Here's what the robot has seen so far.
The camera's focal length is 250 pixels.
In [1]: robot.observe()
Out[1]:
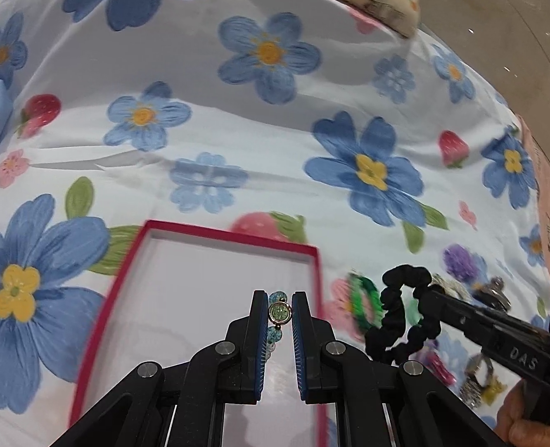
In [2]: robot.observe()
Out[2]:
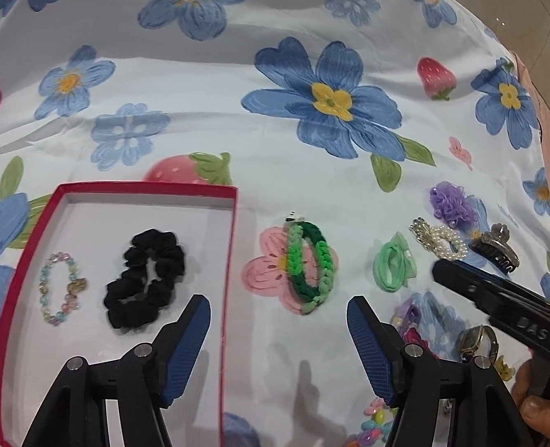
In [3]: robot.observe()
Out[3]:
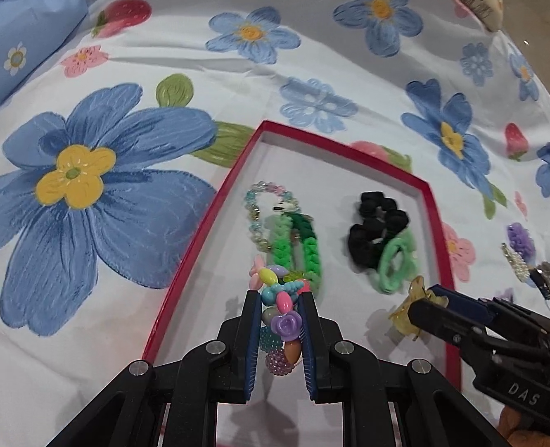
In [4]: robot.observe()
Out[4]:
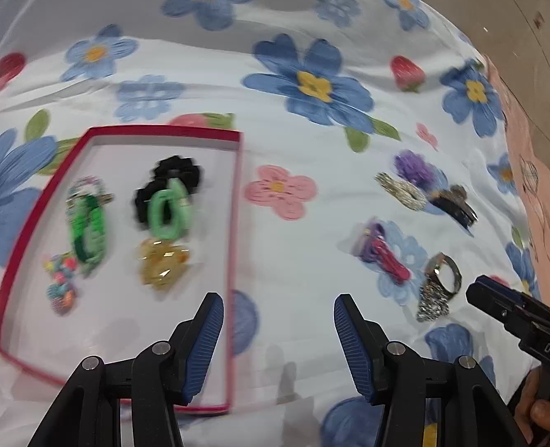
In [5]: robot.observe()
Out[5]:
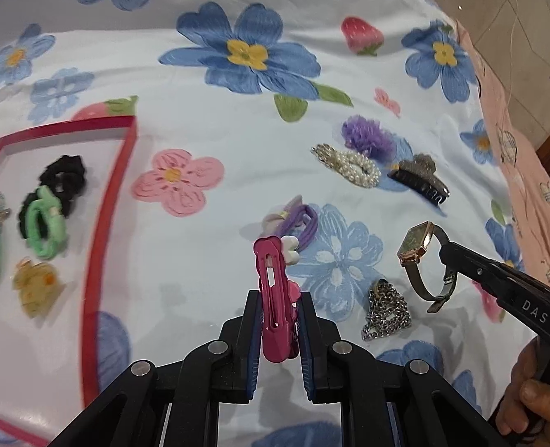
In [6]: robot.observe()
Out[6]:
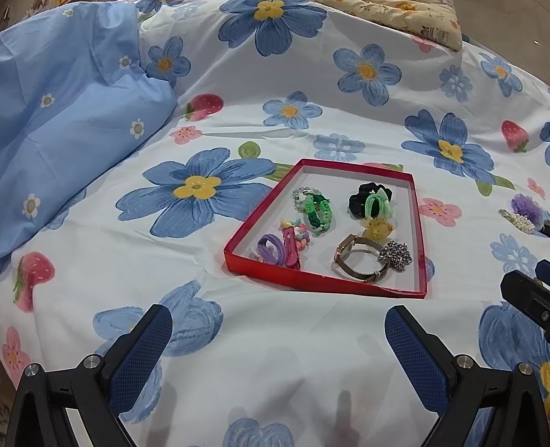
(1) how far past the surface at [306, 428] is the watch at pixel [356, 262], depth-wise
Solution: 16.1 cm.
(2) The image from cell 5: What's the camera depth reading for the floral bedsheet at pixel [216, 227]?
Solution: 20.0 cm.
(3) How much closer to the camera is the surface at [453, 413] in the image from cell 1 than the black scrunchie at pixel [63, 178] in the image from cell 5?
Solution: 12.1 cm.
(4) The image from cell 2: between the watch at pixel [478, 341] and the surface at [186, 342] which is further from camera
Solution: The watch at pixel [478, 341].
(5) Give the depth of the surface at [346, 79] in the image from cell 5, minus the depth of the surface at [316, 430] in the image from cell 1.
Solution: 28.0 cm.
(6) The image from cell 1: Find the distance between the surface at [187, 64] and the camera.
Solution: 33.4 cm.
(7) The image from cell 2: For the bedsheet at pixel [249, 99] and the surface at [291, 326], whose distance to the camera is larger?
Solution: The bedsheet at pixel [249, 99].
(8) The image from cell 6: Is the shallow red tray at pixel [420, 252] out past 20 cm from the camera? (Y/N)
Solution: Y.
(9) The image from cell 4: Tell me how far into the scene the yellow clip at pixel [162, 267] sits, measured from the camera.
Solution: 17.8 cm.
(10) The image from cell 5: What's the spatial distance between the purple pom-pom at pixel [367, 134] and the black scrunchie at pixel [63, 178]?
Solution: 35.4 cm.
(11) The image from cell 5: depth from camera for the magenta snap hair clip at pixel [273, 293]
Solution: 11.5 cm.
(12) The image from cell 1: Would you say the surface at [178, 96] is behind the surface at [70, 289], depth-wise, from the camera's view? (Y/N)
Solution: Y.
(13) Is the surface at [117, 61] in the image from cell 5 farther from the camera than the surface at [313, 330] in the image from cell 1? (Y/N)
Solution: Y.
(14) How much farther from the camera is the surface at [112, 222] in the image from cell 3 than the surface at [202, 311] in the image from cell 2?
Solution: 5.6 cm.
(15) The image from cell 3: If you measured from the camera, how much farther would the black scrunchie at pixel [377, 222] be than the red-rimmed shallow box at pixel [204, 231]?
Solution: 3.9 cm.
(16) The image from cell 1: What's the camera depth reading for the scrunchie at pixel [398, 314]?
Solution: 19.2 cm.
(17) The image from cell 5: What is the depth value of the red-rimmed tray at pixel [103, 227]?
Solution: 15.5 cm.
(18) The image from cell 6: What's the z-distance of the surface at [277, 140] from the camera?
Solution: 55.2 cm.
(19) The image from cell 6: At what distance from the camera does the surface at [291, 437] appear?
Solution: 11.1 cm.
